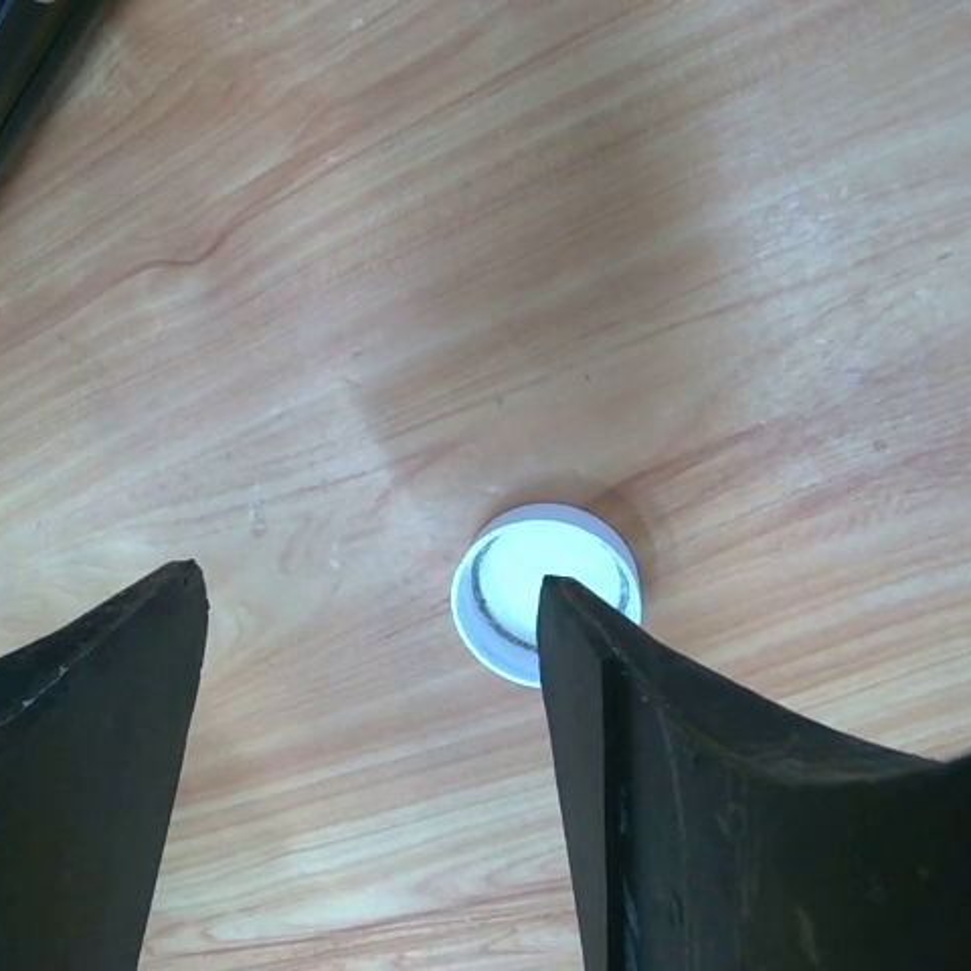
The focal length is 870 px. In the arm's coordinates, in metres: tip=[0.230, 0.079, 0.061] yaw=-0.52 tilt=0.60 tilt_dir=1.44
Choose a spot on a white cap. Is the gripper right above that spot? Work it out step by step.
White cap: at (545, 541)
Where the gripper would land: (433, 491)
Gap right in the image ≈ 0.026 m
Gap up in the image ≈ -0.009 m
Image right, in the arm's axes = (cos(yaw), sin(yaw)) = (cos(-0.52), sin(-0.52)) = (0.868, -0.497)
Image up, in the arm's axes = (-sin(yaw), cos(yaw)) = (0.497, 0.868)
Move = gap right × image right + gap up × image up = 0.026 × (0.868, -0.497) + (-0.009) × (0.497, 0.868) = (0.018, -0.021) m
Target = tip + move = (0.230, 0.079) + (0.018, -0.021) = (0.248, 0.058) m
Length of the move = √(0.018² + (-0.021)²) = 0.028 m
Lined up (within 0.02 m)? 0.028 ≥ 0.02, so no
